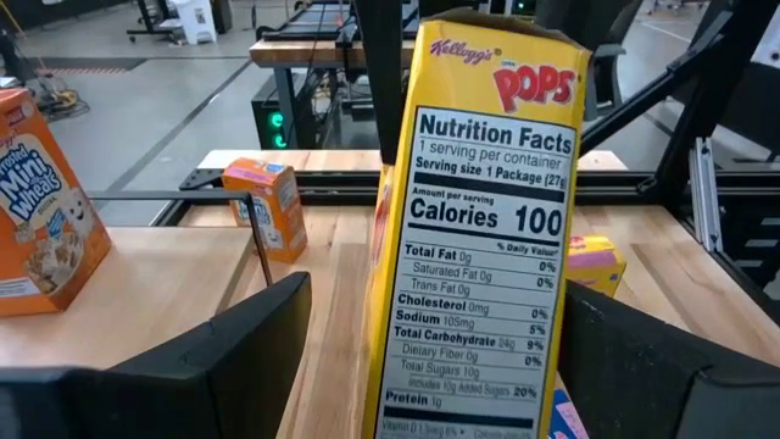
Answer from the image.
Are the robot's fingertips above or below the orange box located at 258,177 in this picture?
Below.

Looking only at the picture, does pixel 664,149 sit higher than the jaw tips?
Yes.

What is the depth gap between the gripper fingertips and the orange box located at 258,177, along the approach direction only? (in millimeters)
334 mm.

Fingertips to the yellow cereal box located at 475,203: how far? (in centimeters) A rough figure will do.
4 cm.

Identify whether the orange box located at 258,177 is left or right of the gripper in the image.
Left.

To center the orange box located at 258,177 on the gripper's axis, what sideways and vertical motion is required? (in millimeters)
160 mm to the left, 47 mm down.

